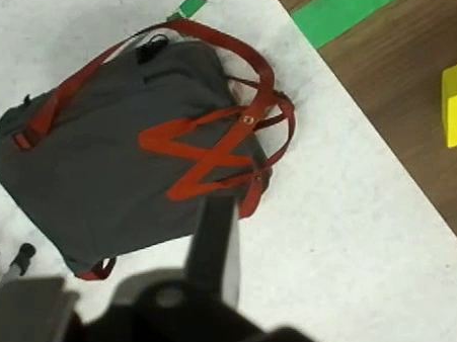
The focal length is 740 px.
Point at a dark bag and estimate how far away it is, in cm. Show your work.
Position in the image: (109, 155)
Edges: (33, 220), (273, 75)
Size in pixels = √((273 − 33)² + (220 − 75)²) = 280 px
Physical size ≈ 41.1 cm
Distance = focal length × physical size ÷ size in pixels = 740 × 41.1 ÷ 280 = 108.6 cm
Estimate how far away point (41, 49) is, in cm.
117.3
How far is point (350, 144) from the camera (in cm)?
120.6
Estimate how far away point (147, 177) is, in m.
1.061
